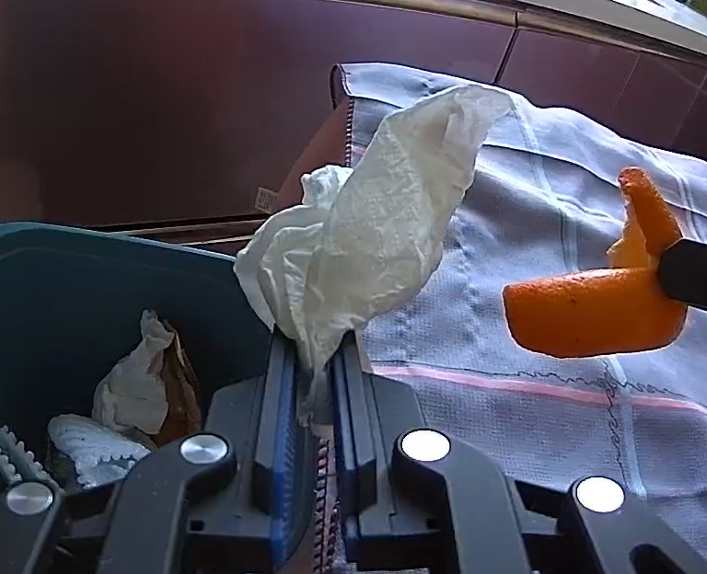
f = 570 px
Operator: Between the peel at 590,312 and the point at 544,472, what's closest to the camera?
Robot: peel at 590,312
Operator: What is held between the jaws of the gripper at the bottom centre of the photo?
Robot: A crumpled white tissue
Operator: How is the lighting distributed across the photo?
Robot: The right side is brightly lit, whereas the left side, including the interior of the bin, is noticeably darker.
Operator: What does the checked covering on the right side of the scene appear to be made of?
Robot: Woven fabric
